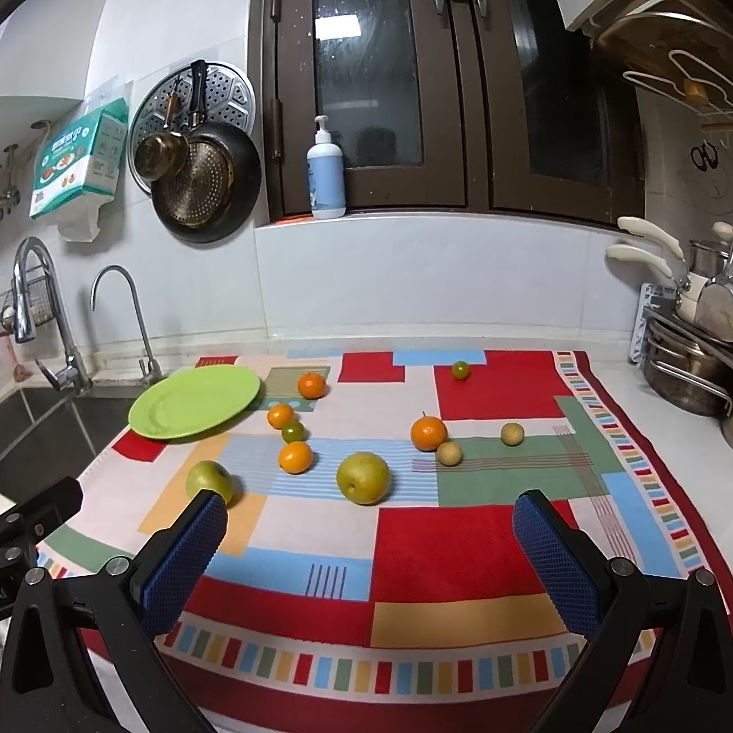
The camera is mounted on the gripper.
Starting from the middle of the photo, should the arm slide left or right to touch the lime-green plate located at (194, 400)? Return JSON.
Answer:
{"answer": "left"}
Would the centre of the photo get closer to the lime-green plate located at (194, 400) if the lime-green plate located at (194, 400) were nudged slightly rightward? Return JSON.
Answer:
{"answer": "yes"}
